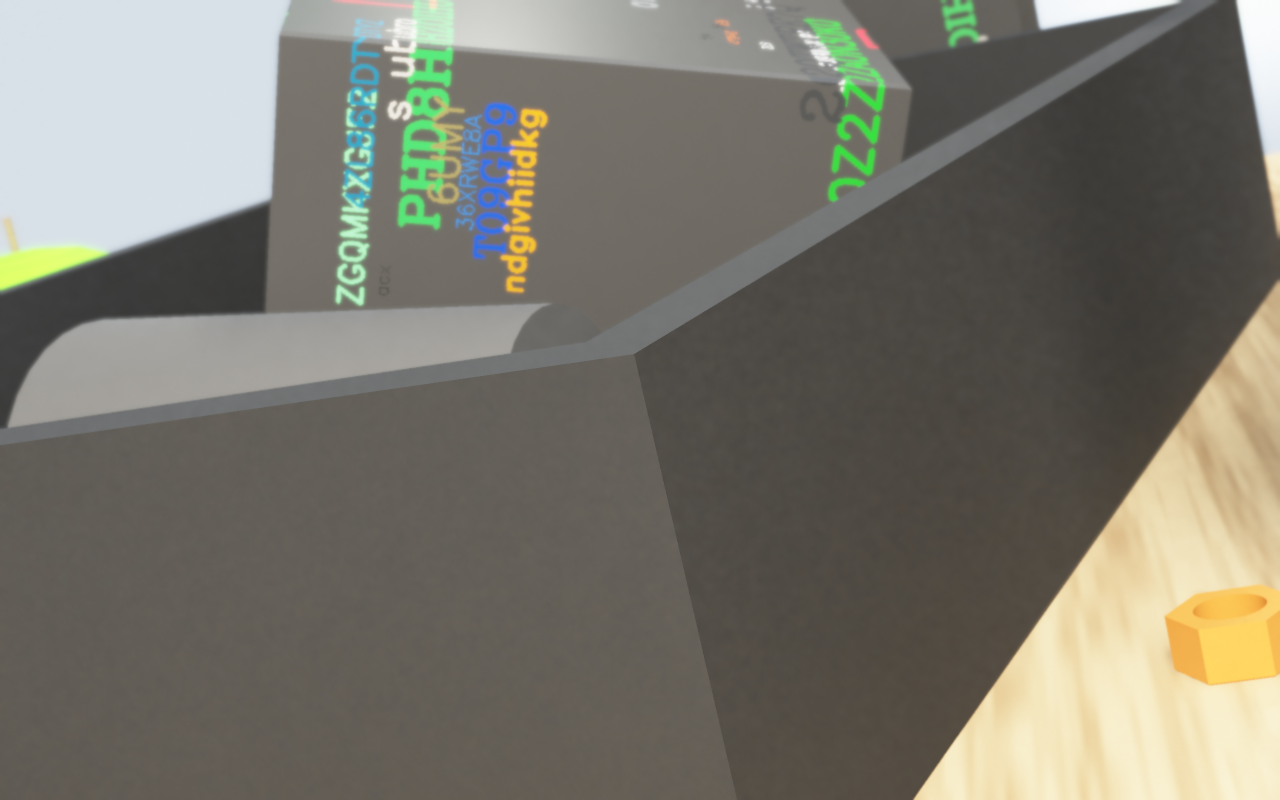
The scene depth at the box near (x=559, y=146) is 43 centimeters.
Between the spot at pixel (x=1203, y=607) and the spot at pixel (x=559, y=586), the lens is nearest to the spot at pixel (x=559, y=586).
The distance from the camera to the nut near (x=1227, y=635) is 31 centimeters.
Measured from the camera, the spot at pixel (x=295, y=378) is 38 centimeters away.
